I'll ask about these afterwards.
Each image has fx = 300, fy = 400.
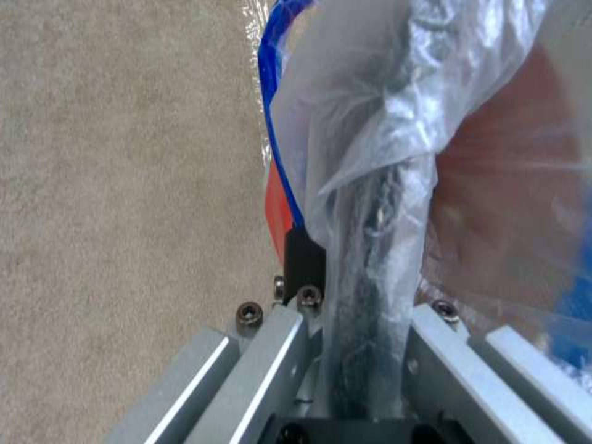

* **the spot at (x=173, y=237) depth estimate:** 43 cm.
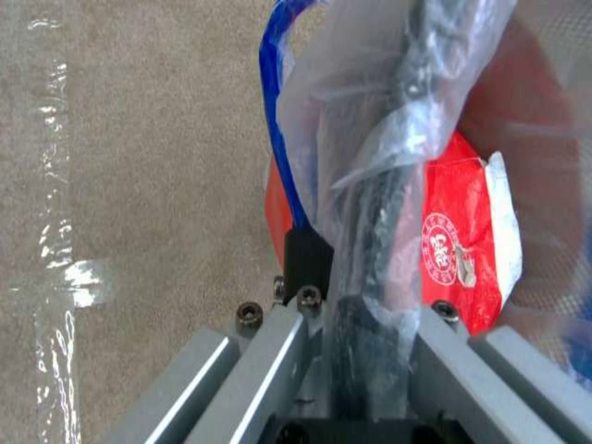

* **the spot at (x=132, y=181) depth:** 40 cm.
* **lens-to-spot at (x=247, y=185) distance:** 43 cm.
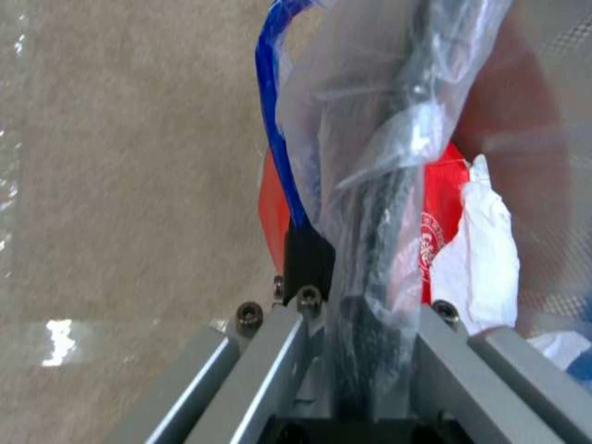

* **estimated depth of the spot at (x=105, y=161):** 43 cm.
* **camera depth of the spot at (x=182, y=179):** 45 cm.
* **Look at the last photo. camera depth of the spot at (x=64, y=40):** 42 cm.
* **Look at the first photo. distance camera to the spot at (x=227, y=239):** 45 cm.
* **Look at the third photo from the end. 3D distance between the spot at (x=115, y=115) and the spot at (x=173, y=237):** 15 cm.
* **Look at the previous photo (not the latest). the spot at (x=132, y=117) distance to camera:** 41 cm.
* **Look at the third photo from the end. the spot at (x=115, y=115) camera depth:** 42 cm.
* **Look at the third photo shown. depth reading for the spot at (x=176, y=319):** 44 cm.
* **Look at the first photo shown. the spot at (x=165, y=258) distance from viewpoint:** 42 cm.
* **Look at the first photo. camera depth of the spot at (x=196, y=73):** 45 cm.
